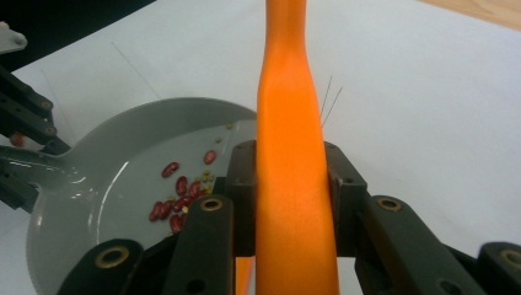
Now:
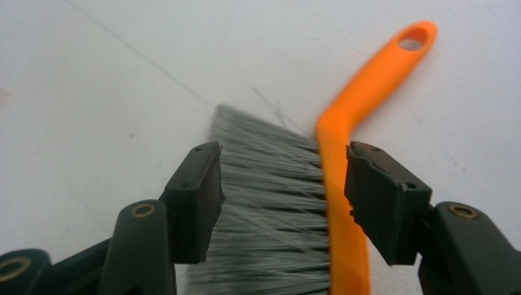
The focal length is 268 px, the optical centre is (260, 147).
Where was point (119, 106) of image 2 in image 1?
out of view
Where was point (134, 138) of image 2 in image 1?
out of view
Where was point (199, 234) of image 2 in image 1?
on the gripper
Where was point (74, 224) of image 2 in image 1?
out of view
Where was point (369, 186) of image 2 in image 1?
on the gripper
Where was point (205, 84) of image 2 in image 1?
out of view
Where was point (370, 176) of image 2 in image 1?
on the gripper
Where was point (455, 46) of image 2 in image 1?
out of view
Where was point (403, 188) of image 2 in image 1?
on the gripper
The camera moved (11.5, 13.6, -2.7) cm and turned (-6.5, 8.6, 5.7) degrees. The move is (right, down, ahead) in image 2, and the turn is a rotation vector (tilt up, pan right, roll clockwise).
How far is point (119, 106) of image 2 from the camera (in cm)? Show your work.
Match in image 1: out of view, so can't triangulate
Depth by eye ≈ 18.1 cm
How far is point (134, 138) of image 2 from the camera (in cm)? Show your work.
Match in image 1: out of view, so can't triangulate
Depth by eye ≈ 16.8 cm
